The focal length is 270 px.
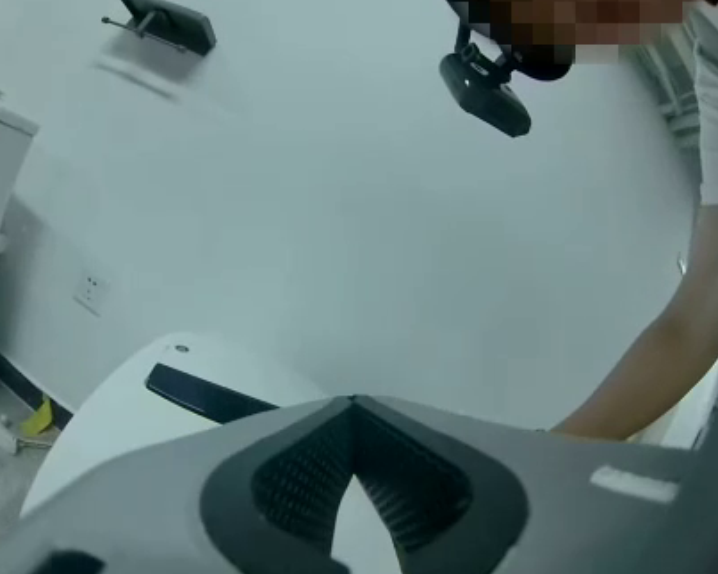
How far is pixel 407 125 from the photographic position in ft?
1.905

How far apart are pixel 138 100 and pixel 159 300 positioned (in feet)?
1.547

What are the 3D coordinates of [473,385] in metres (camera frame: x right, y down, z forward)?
(0.329, 0.289, 0.736)

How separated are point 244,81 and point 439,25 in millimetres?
577

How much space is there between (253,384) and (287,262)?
0.261 metres

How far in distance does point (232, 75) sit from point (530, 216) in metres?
0.870

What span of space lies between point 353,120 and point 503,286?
0.586 meters

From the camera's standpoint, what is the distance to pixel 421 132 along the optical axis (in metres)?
0.591

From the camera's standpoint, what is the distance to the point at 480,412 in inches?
29.92

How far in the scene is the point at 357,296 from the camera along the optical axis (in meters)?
0.612

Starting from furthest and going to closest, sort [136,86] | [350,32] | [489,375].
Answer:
1. [489,375]
2. [350,32]
3. [136,86]

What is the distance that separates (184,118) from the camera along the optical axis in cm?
46.0

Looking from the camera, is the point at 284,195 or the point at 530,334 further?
the point at 530,334

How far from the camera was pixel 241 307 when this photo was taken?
55.5cm

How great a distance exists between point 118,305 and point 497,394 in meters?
1.052

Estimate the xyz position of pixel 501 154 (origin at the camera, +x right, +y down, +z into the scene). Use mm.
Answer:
(403, -363, 653)

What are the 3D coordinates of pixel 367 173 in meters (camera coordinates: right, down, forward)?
(0.022, -0.256, 0.576)

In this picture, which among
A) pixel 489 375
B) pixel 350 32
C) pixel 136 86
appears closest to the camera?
pixel 136 86

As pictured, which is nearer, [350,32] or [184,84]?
[184,84]

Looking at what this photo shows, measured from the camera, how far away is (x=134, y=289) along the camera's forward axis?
0.491 meters

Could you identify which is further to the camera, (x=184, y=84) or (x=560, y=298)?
(x=560, y=298)

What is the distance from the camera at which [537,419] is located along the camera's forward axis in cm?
84.7

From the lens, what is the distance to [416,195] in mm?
610
